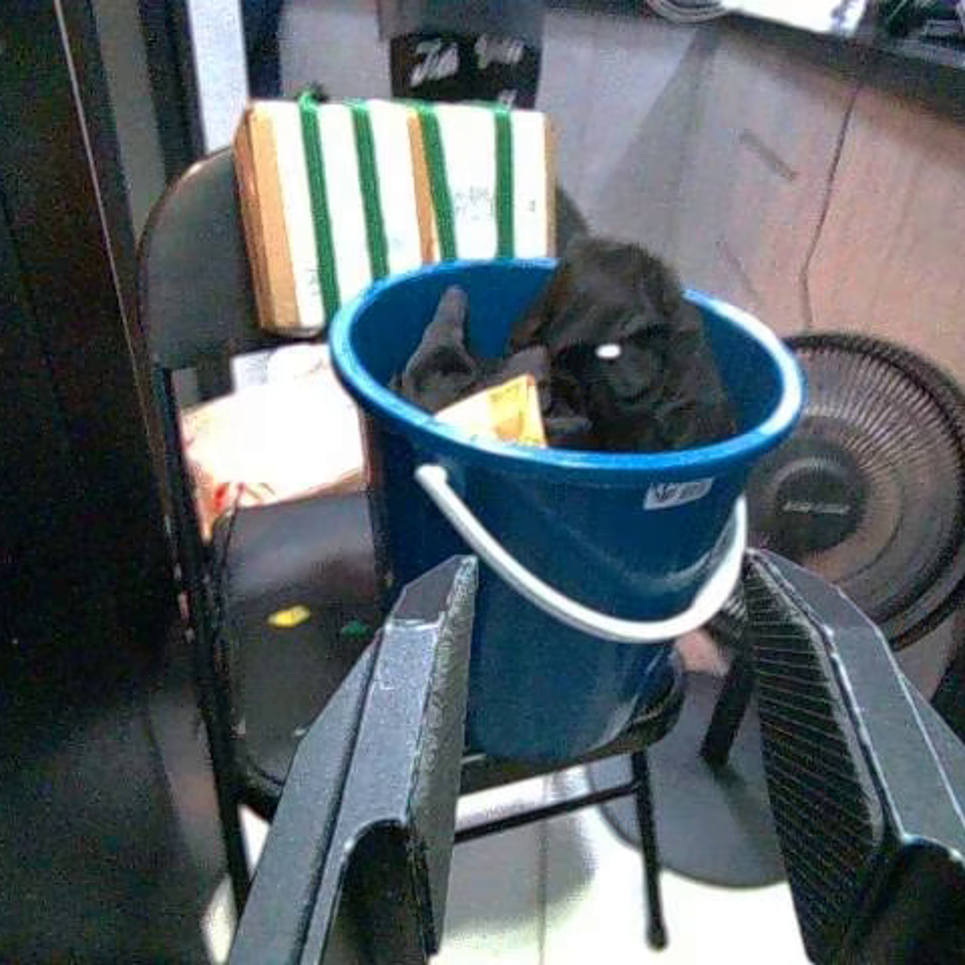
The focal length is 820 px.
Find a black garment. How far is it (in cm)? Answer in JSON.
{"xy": [616, 326], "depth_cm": 59.1}
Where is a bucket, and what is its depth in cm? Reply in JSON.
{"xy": [612, 551], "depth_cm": 45.7}
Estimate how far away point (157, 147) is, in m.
1.098
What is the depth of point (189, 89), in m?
1.093
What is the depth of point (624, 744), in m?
0.643
